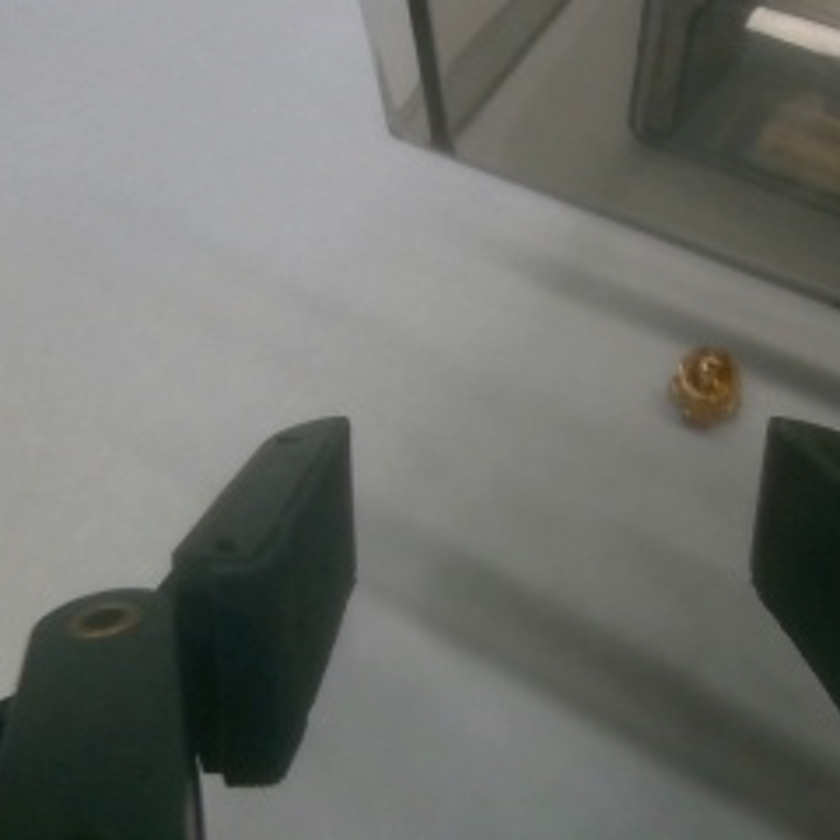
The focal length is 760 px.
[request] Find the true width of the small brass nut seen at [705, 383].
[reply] approx. 1.2 centimetres
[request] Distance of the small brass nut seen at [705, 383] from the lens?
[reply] approx. 13.9 centimetres
